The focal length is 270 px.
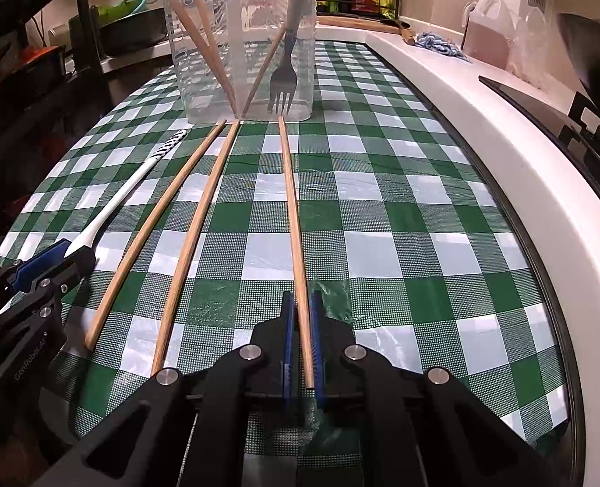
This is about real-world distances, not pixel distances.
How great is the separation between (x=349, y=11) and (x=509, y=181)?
1.058 meters

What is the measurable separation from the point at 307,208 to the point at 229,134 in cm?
11.9

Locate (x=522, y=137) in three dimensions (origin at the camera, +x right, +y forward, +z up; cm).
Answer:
(18.7, 15.4, 8.7)

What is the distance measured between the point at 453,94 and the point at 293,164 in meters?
0.191

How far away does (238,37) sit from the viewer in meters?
0.185

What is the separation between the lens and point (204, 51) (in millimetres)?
195

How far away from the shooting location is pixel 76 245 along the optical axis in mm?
138

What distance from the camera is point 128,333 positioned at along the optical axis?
0.114m

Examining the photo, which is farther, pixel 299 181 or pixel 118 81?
pixel 118 81

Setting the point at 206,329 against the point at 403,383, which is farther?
the point at 206,329

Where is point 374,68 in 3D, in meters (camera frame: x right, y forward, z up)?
(0.140, 0.413, 0.328)

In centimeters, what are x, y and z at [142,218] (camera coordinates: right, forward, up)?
(-11.2, 16.8, 1.7)

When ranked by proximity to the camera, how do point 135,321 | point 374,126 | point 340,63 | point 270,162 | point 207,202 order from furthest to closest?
point 340,63 > point 374,126 > point 270,162 > point 207,202 > point 135,321

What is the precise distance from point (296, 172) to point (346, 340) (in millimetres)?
138

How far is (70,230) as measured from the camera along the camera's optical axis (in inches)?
6.32

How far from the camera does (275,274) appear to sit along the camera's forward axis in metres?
0.142

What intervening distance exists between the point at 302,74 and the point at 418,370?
0.249m

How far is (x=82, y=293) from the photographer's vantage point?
5.01 inches

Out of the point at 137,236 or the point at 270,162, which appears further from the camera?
the point at 270,162

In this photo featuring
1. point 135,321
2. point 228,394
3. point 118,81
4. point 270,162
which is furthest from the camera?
point 118,81

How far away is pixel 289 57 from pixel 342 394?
25.2 cm

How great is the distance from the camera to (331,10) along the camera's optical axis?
0.756m

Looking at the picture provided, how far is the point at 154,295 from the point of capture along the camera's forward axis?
13.0 centimetres
